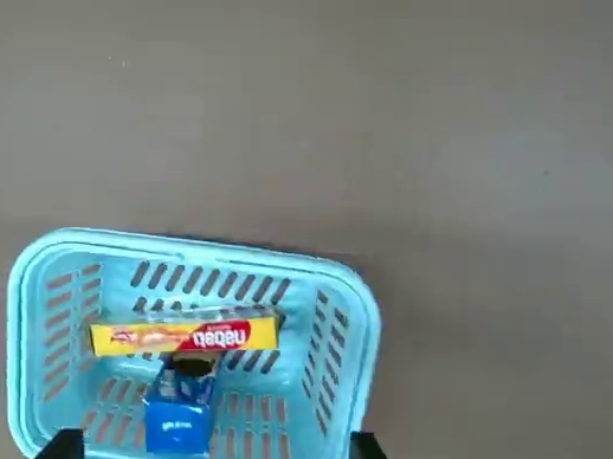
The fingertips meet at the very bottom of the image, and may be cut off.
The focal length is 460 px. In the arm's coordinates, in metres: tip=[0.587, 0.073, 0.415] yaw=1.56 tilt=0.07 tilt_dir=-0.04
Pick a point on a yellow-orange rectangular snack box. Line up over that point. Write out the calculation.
Yellow-orange rectangular snack box: at (245, 328)
Spot straight below the gripper: (243, 264)
Gap right in the picture ≈ 0.004 m
Gap up in the picture ≈ -0.054 m
Picture right, in the arm's axes = (cos(yaw), sin(yaw)) = (cos(1.56), sin(1.56)) = (0.011, 1.000)
Picture up, in the arm's axes = (-sin(yaw), cos(yaw)) = (-1.000, 0.011)
Move = gap right × picture right + gap up × picture up = 0.004 × (0.011, 1.000) + (-0.054) × (-1.000, 0.011) = (0.054, 0.003) m
Target = tip + move = (0.587, 0.073) + (0.054, 0.003) = (0.641, 0.076) m
Distance to move = √(0.054² + 0.003²) = 0.054 m
Lined up before moving (within 0.02 m)? 0.054 ≥ 0.02, so no
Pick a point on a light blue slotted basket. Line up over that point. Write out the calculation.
Light blue slotted basket: at (295, 399)
Spot straight below the gripper: (243, 264)
Gap right in the picture ≈ 0.064 m
Gap up in the picture ≈ -0.164 m
Picture right, in the arm's axes = (cos(yaw), sin(yaw)) = (cos(1.56), sin(1.56)) = (0.011, 1.000)
Picture up, in the arm's axes = (-sin(yaw), cos(yaw)) = (-1.000, 0.011)
Move = gap right × picture right + gap up × picture up = 0.064 × (0.011, 1.000) + (-0.164) × (-1.000, 0.011) = (0.165, 0.062) m
Target = tip + move = (0.587, 0.073) + (0.165, 0.062) = (0.752, 0.135) m
Distance to move = √(0.165² + 0.062²) = 0.176 m
Lined up before moving (within 0.02 m)? 0.176 ≥ 0.02, so no
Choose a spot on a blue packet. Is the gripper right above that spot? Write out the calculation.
Blue packet: at (182, 395)
Spot straight below the gripper: (243, 264)
Gap right in the picture ≈ -0.055 m
Gap up in the picture ≈ -0.103 m
Picture right, in the arm's axes = (cos(yaw), sin(yaw)) = (cos(1.56), sin(1.56)) = (0.011, 1.000)
Picture up, in the arm's axes = (-sin(yaw), cos(yaw)) = (-1.000, 0.011)
Move = gap right × picture right + gap up × picture up = -0.055 × (0.011, 1.000) + (-0.103) × (-1.000, 0.011) = (0.102, -0.056) m
Target = tip + move = (0.587, 0.073) + (0.102, -0.056) = (0.689, 0.017) m
Distance to move = √(0.102² + (-0.056)²) = 0.116 m
Lined up (within 0.02 m)? 0.116 ≥ 0.02, so no
